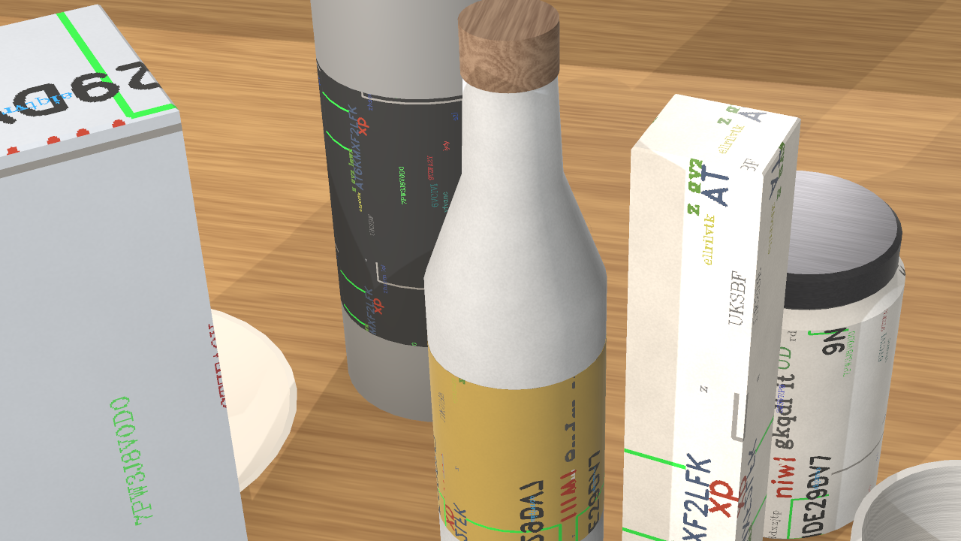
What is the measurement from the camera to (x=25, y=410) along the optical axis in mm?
325

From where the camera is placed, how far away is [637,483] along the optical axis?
545 mm

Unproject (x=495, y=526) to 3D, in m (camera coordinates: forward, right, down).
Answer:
(0.548, 0.005, 0.088)

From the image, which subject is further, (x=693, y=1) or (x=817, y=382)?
(x=693, y=1)

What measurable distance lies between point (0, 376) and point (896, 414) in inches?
17.63

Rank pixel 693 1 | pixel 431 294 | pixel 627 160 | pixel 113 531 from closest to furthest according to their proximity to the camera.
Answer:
1. pixel 113 531
2. pixel 431 294
3. pixel 627 160
4. pixel 693 1

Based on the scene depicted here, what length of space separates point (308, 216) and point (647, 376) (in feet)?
1.102

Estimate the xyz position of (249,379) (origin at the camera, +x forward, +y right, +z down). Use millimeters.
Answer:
(682, -98, 47)

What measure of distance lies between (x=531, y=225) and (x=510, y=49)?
0.059 meters

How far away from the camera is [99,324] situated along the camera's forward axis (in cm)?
32.3

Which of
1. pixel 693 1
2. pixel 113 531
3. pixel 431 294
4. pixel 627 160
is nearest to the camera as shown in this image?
pixel 113 531

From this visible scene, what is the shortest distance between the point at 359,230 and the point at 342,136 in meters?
0.041

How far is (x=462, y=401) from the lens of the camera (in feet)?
1.715

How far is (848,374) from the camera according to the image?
565 mm

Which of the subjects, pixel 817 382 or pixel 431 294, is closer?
pixel 431 294

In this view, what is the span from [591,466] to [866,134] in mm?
388

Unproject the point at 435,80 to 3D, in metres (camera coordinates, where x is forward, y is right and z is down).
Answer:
(0.587, -0.017, -0.070)

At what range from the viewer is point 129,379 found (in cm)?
33.3

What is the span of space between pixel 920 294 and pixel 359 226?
0.276 m

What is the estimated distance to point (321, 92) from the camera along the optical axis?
623 millimetres

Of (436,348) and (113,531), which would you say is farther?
(436,348)

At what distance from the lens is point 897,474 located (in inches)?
20.49

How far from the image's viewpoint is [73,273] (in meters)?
0.314
